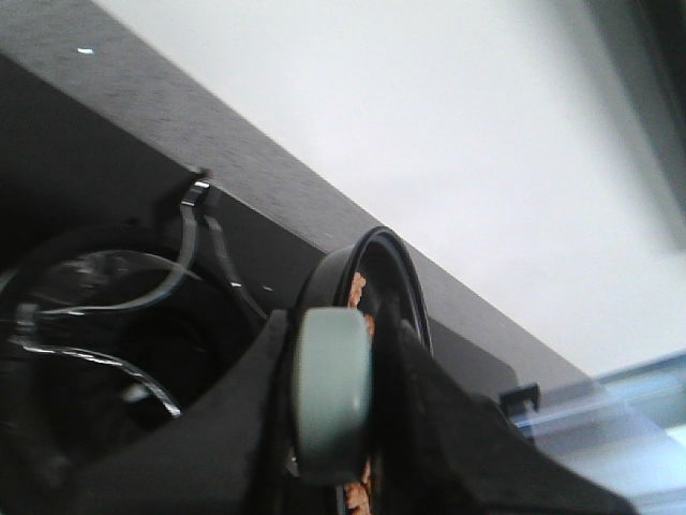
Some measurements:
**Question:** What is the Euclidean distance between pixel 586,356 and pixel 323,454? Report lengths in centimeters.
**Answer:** 106.5 centimeters.

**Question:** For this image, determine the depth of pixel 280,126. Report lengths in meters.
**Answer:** 0.495 meters.

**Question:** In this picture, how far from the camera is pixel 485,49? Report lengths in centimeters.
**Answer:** 43.3 centimeters.

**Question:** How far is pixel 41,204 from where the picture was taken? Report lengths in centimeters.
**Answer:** 28.9 centimeters.

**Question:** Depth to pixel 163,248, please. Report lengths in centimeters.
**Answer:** 31.0 centimeters.

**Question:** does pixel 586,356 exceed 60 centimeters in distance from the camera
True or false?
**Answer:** True.

